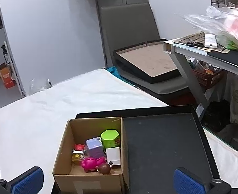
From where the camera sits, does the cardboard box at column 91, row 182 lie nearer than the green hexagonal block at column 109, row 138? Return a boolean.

True

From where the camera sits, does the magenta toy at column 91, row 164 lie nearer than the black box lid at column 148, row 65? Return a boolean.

True

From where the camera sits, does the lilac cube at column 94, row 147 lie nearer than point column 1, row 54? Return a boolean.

True

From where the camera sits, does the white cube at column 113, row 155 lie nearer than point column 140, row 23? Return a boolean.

True

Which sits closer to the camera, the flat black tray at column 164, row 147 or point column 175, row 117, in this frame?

flat black tray at column 164, row 147

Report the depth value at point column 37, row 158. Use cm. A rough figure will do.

59

